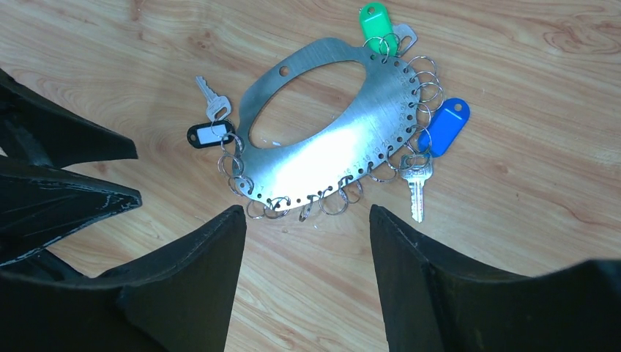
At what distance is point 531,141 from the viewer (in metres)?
0.223

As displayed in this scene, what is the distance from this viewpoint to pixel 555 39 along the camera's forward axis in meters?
0.219

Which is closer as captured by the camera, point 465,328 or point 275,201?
point 465,328

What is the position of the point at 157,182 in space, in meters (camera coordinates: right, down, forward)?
(-0.147, 0.009, 0.309)

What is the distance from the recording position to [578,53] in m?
0.215

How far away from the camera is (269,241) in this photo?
0.907 feet

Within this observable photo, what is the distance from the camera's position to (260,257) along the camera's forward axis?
0.279 meters

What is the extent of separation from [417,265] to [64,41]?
0.431m

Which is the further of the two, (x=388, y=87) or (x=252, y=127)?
(x=252, y=127)

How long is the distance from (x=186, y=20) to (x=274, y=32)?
9.4cm

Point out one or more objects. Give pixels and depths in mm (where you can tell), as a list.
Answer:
- keyring [321,158]
- green tag [375,19]: 246 mm
- blue tag [447,126]: 232 mm
- black tag [209,134]: 287 mm

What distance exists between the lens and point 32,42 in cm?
35.6

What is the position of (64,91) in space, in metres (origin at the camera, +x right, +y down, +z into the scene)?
(-0.268, -0.091, 0.343)

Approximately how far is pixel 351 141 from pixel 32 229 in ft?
0.711

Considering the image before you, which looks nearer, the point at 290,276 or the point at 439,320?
the point at 439,320

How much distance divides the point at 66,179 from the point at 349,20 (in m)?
0.230

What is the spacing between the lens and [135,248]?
1.036 feet

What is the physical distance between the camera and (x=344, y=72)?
0.851 feet
